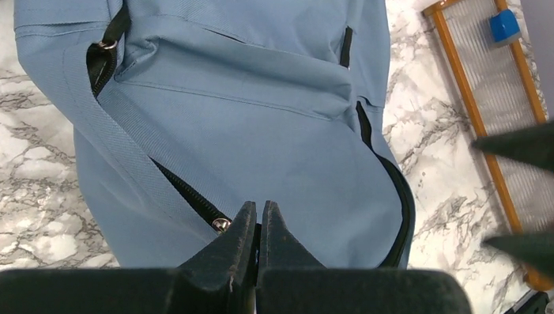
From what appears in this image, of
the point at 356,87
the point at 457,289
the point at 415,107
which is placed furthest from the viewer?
the point at 415,107

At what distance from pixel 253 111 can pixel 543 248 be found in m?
0.225

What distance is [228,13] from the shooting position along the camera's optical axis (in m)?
0.291

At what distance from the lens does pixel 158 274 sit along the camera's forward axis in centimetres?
3.4

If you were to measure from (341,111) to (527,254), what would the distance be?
0.210 metres

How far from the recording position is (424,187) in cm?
48.8

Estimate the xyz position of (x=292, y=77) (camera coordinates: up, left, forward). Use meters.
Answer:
(0.073, -0.015, 0.318)

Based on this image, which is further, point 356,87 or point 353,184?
point 356,87

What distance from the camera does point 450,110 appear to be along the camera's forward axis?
528 mm

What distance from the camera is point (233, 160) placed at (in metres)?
0.290

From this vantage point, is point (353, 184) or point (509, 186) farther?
point (509, 186)

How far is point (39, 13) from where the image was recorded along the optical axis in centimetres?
20.7

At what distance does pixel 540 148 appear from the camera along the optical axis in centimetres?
21.4

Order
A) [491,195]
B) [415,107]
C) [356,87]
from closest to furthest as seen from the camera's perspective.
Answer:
1. [356,87]
2. [415,107]
3. [491,195]

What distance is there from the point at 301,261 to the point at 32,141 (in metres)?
0.294

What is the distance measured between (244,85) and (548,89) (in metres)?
0.658

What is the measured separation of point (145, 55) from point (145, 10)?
3.2cm

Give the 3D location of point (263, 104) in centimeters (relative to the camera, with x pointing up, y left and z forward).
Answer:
(4.7, 1.2, 31.0)

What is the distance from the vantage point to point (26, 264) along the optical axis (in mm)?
275

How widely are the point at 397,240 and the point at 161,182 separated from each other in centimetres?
21.5

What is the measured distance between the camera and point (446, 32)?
503 mm

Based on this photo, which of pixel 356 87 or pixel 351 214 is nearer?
pixel 351 214

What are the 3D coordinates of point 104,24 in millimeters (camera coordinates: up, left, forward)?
(86, 112, 222)
